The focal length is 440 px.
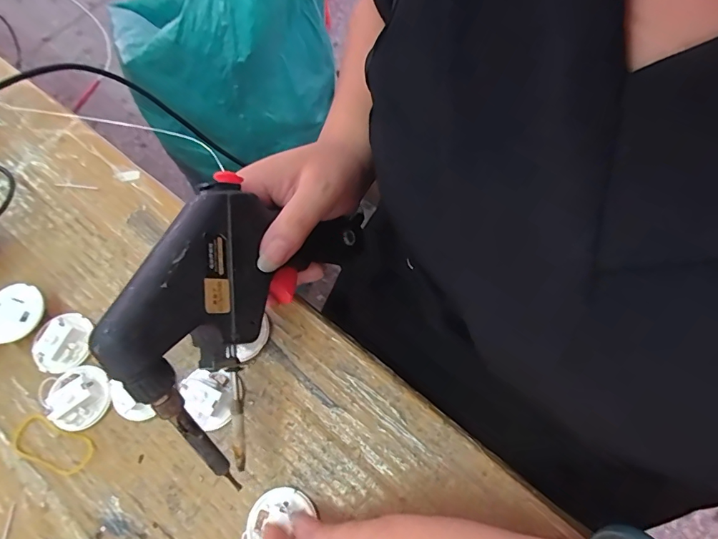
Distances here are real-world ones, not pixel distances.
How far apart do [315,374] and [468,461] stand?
4.11 inches

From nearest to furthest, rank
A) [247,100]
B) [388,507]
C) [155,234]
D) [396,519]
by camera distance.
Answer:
[396,519], [388,507], [155,234], [247,100]

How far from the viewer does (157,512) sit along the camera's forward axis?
0.260 metres

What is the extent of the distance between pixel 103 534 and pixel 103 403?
2.88 inches

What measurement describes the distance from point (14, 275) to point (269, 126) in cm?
49.8

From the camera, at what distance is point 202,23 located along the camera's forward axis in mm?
591

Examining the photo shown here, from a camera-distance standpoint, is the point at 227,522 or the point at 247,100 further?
the point at 247,100

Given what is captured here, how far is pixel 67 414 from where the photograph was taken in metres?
0.271

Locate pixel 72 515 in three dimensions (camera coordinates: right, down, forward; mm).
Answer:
(-167, 143, 262)

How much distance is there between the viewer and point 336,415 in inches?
10.63

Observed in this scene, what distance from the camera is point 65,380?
281mm

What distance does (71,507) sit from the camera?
0.263 meters

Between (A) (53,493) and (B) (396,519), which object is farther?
(A) (53,493)

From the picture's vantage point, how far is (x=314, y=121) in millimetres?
786

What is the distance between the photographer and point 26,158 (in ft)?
1.180

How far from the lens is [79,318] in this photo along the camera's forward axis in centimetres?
30.1

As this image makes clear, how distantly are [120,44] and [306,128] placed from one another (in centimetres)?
30.4

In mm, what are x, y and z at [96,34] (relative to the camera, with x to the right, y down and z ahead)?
(-974, -870, 1676)

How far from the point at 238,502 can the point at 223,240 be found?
0.498ft

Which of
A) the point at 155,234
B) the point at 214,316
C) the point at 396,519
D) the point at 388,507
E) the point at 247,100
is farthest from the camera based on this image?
the point at 247,100

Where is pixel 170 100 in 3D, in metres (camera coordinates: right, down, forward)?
(-0.275, -0.246, 0.655)

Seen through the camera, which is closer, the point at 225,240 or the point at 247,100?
the point at 225,240

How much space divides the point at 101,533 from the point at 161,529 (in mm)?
35
